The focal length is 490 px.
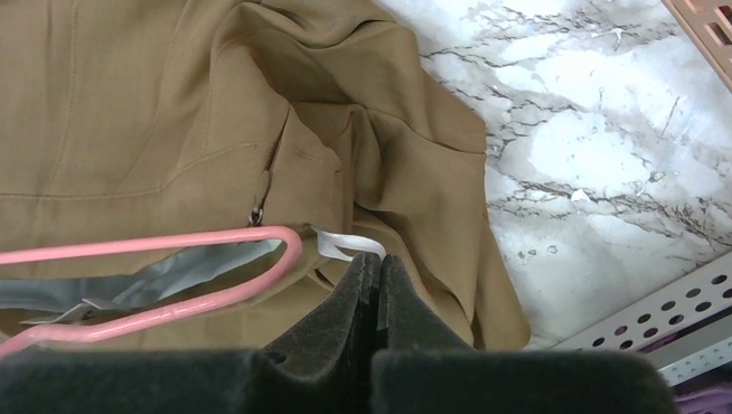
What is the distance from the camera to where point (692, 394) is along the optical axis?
8.11 inches

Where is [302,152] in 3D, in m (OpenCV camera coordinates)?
(-0.031, -0.027, 0.242)

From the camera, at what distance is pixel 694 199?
0.26 meters

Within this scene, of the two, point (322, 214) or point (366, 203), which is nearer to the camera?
point (322, 214)

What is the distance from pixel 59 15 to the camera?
28.7cm

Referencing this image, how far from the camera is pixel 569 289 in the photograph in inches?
11.70

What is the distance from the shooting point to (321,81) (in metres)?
0.28

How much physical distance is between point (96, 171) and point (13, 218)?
0.06m

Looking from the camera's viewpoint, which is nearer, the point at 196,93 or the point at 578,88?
the point at 578,88

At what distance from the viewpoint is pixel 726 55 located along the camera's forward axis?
0.22m

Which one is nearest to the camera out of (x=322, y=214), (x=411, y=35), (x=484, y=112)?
(x=322, y=214)

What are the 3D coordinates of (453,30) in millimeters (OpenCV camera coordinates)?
(49, -98, 266)

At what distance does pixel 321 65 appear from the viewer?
10.58 inches

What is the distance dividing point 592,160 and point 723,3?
10.1 centimetres

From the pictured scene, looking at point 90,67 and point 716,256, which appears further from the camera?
point 90,67

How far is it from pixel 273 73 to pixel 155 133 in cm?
8.4

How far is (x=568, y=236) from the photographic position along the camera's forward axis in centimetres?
28.7

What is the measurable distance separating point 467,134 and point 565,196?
0.233ft

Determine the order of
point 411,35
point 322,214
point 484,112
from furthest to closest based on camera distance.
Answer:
point 484,112 → point 411,35 → point 322,214

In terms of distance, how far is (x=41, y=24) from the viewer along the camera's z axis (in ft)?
0.95

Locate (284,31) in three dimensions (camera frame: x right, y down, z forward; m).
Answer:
(-0.043, -0.094, 0.263)

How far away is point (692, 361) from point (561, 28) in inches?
6.95

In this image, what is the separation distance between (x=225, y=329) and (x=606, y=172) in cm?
26.7
